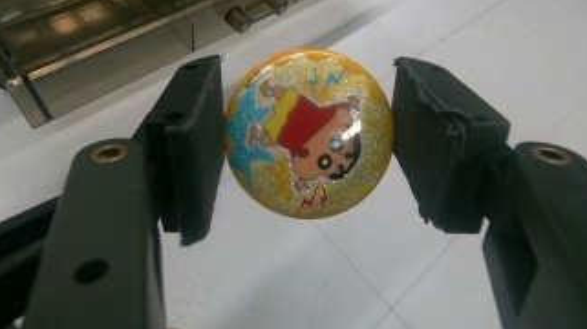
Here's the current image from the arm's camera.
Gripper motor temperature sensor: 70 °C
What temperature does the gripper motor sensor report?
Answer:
70 °C
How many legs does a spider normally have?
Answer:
A spider normally has eight legs.
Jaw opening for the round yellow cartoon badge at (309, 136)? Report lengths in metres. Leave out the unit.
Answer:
0.041
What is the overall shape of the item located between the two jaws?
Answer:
Round
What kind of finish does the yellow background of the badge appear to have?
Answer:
A glittery, sparkling finish
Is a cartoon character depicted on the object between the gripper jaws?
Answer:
Yes, the object shows a cartoon character.
